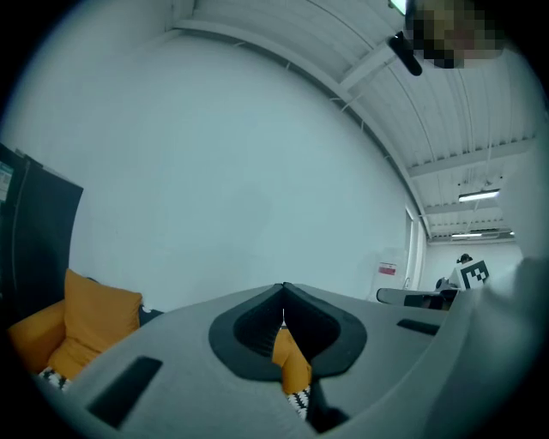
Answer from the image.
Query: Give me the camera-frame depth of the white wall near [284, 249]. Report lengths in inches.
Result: 26.1 in
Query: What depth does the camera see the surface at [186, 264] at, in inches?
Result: 18.3 in
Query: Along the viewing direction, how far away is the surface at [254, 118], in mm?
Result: 653 mm
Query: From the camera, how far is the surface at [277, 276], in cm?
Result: 63.2 cm
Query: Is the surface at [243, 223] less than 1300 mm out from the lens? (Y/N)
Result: Y
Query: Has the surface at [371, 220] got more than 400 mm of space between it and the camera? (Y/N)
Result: Y
